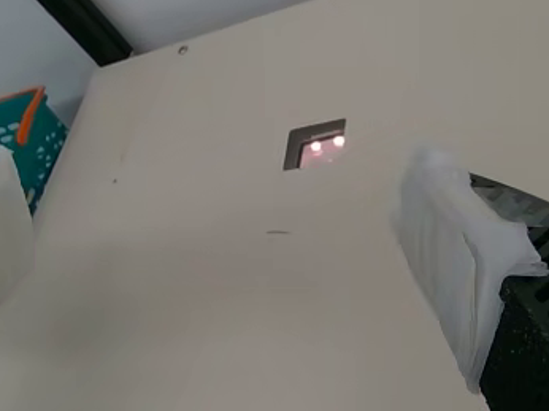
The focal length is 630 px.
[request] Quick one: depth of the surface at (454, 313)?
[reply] Roughly 3.8 inches from the viewpoint.
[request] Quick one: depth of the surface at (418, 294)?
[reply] Roughly 18.7 inches from the viewpoint.
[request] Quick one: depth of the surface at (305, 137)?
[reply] Roughly 24.3 inches from the viewpoint.
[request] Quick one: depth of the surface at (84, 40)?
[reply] Roughly 34.4 inches from the viewpoint.
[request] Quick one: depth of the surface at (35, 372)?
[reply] Roughly 24.7 inches from the viewpoint.
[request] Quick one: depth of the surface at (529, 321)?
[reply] Roughly 3.2 inches from the viewpoint.
